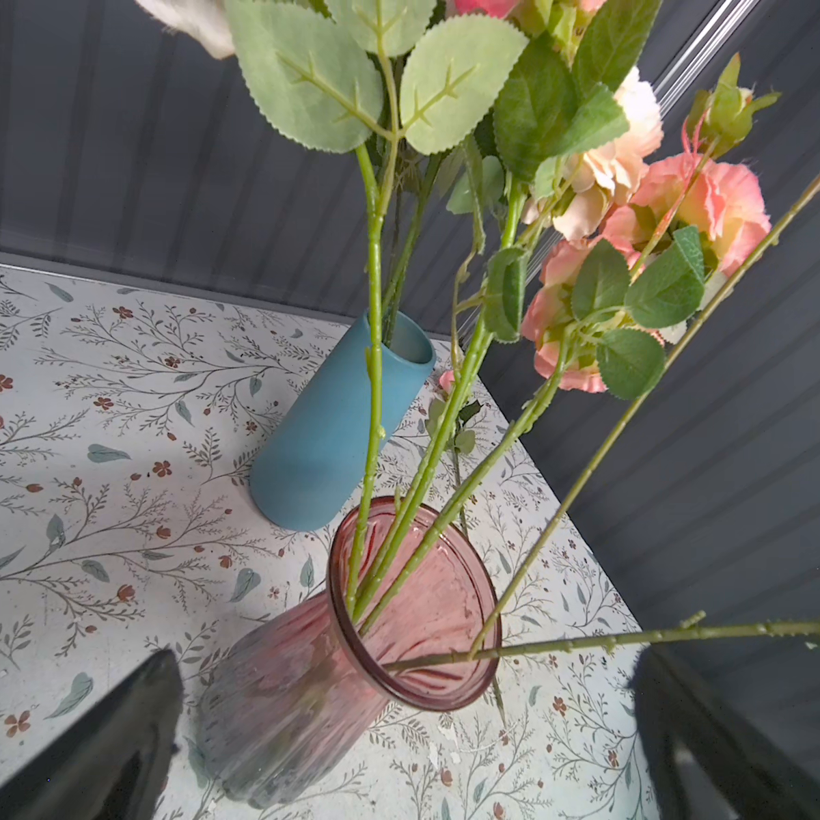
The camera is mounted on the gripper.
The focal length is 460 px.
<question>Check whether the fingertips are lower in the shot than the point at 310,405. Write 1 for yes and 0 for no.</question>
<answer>1</answer>
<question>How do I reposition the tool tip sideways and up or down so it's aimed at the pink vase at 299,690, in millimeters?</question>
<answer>58 left, 154 down</answer>
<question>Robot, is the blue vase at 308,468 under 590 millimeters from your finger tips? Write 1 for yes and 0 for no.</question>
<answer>1</answer>
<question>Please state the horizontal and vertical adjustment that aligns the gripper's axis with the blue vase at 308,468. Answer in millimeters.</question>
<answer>86 left, 139 down</answer>
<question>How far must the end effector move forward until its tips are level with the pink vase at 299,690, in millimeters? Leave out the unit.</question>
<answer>97</answer>
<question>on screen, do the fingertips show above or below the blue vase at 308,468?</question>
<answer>below</answer>
